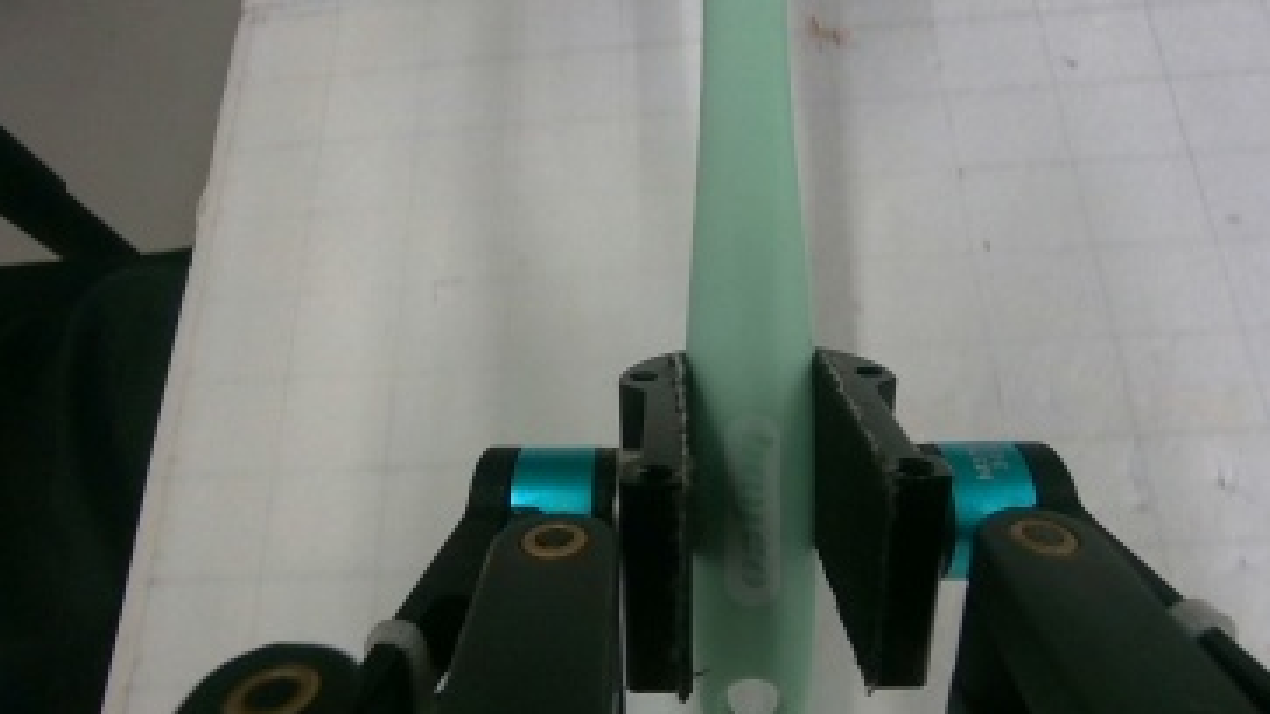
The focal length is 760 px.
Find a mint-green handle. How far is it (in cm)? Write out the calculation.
Position in the image: (750, 281)
Opposite edges: (691, 369), (806, 368)
Apparent span = sqrt((806 - 691)**2 + (369 - 368)**2) = 115 px
Actual span ~ 1.4 cm
Depth = focal length * actual span / apparent span = 760 * 1.4 / 115 = 9.3 cm
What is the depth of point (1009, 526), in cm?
7.0
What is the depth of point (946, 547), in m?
0.074
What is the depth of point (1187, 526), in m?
0.133
